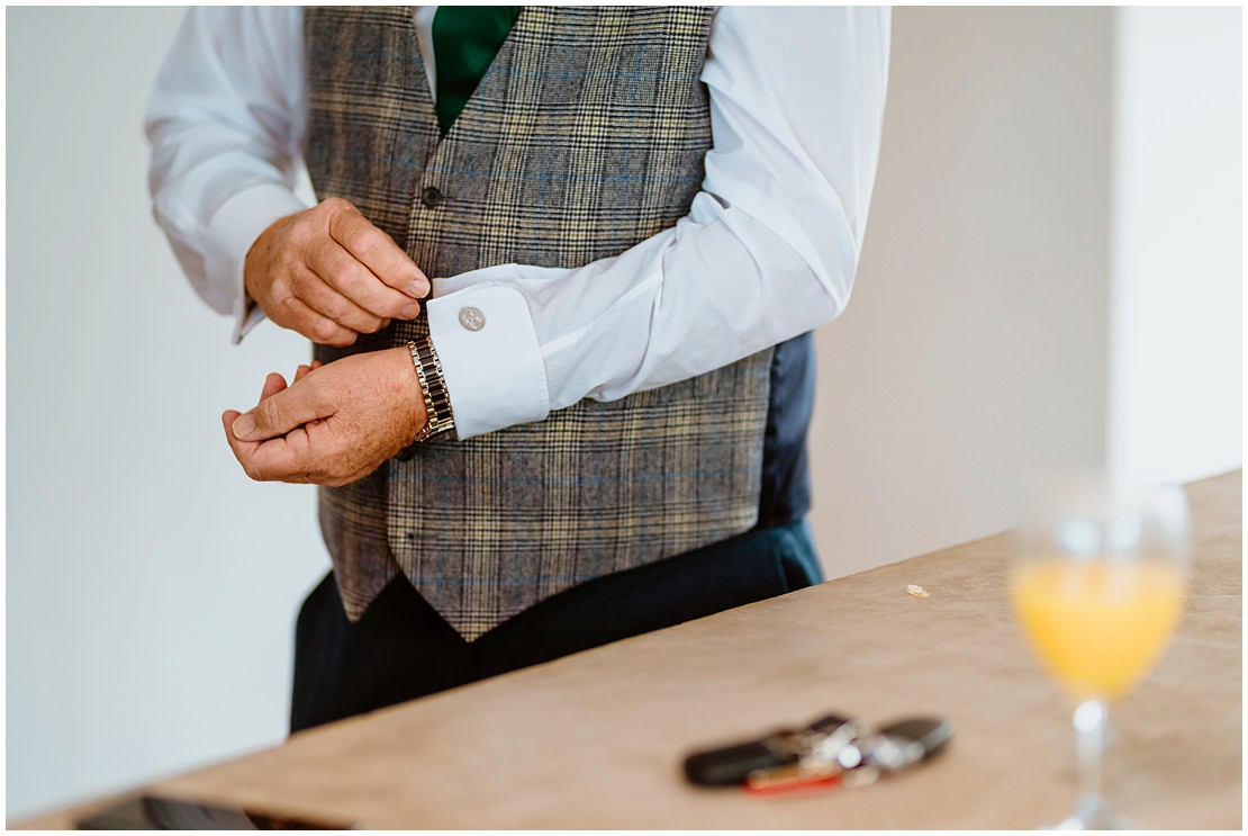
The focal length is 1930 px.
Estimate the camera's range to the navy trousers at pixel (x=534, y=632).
129.8 centimeters.
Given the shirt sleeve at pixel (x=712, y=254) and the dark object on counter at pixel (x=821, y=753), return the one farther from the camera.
The shirt sleeve.
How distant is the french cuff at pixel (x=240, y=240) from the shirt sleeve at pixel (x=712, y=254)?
37.5 centimeters.
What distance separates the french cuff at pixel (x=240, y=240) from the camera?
139.3 centimeters.
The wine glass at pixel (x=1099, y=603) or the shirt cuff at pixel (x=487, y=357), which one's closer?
The wine glass.
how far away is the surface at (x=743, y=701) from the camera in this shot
92.9 centimeters.
